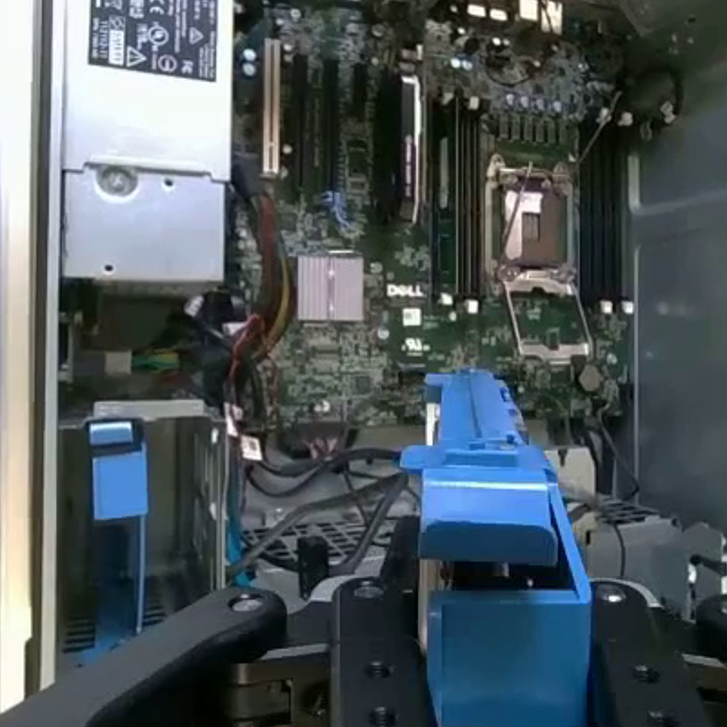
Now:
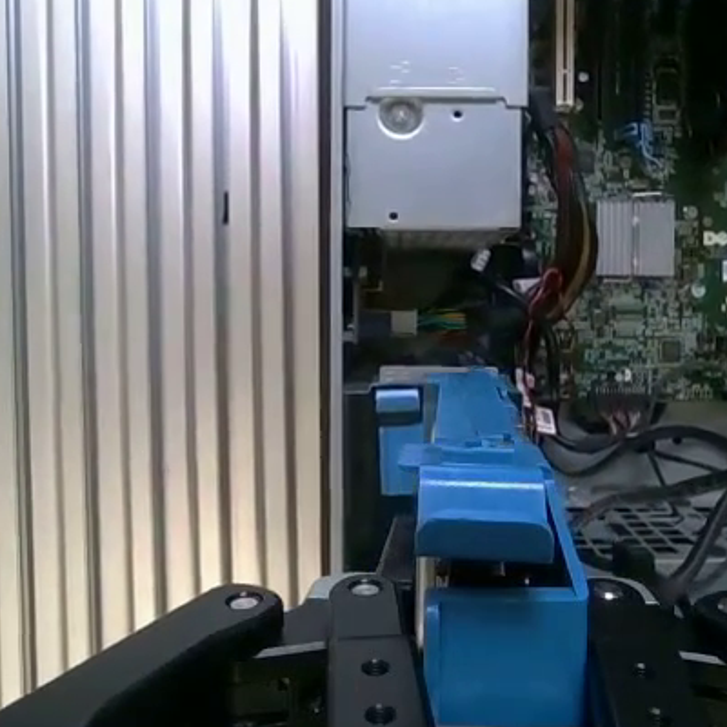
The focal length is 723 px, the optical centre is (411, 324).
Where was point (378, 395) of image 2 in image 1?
[92, 428]
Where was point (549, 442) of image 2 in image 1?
[257, 468]
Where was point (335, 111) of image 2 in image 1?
[53, 173]
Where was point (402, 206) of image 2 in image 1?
[117, 259]
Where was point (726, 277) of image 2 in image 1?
[405, 322]
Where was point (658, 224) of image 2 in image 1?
[350, 277]
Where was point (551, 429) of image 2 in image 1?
[257, 456]
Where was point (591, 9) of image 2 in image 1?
[294, 92]
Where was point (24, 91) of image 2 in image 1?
out of view
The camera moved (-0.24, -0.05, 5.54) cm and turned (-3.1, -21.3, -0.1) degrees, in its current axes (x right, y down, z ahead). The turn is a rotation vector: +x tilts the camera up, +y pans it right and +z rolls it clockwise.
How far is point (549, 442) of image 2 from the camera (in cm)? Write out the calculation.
In image 1: (257, 468)
Lens distortion: small
Corrected for the turn = (257, 468) rotated by (3.1, 21.3, 0.1) degrees = (529, 426)
Parallax in x = 529 - 549 = -20 px
Pixels from centre = 529 - 411 = 118 px
Depth = (focal length * move right - pixels from centre * move ahead) / parallax = (723 * (-0.24) - 118 * 5.54) / (-20) = (-173.52 - 653.72) / (-20) = -827.24 / (-20) = 41.4 cm
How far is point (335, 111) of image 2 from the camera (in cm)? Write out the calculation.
In image 1: (53, 173)
Lens distortion: small
Corrected for the turn = (53, 173) rotated by (3.1, 21.3, 0.1) degrees = (345, 148)
Parallax in y = 148 - 111 = 37 px
Pixels from centre = 148 - 324 = -176 px
Depth = (focal length * move down - pixels from centre * move ahead) / parallax = (723 * (-0.05) - (-176) * 5.54) / 37 = (-36.15 - (-975.04)) / 37 = 938.89 / 37 = 25.4 cm
